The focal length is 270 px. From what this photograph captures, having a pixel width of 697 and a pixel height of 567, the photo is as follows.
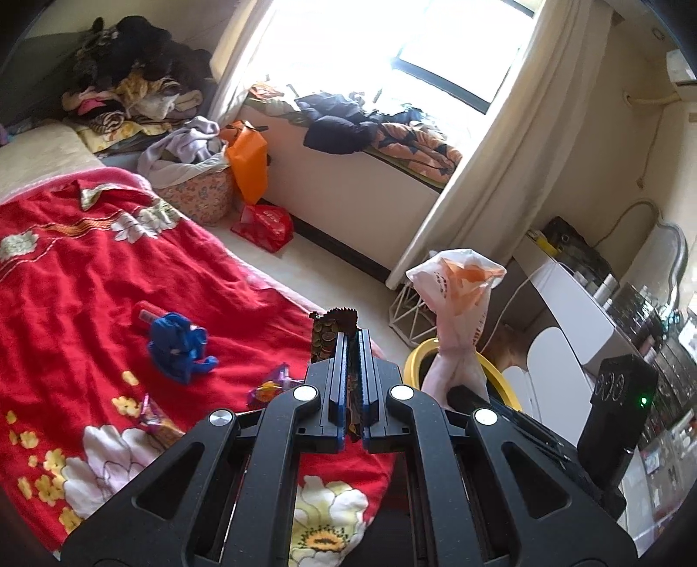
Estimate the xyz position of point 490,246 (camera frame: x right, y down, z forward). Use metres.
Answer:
(0.759, -0.170, 1.285)

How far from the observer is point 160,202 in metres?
0.425

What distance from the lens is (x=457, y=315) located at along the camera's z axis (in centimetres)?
19.5

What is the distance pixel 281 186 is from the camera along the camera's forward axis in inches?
62.95

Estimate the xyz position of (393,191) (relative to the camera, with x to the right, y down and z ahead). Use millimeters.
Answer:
(252, -479, 1423)

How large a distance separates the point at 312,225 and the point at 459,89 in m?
1.600

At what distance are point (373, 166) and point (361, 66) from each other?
1.177 m

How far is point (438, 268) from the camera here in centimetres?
20.9

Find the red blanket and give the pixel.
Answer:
[65, 284]

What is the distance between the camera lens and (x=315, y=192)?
1.560 metres

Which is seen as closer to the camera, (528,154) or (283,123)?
(528,154)

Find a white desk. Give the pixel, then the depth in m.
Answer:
(575, 305), 0.618 m

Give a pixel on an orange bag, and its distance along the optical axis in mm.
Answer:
(248,162), 1281 mm

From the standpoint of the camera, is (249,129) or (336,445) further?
(249,129)

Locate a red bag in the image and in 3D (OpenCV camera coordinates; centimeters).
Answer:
[264, 220], at (-46.4, -31.6, 141.2)

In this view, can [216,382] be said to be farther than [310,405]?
Yes

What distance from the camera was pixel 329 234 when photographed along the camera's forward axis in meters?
1.660

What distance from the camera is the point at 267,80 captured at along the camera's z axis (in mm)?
1584

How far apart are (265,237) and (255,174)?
36.9 cm

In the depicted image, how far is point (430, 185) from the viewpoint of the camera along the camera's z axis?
4.412 feet

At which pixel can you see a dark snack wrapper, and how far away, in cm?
[332, 328], 12.5 cm

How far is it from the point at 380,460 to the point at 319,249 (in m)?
1.483
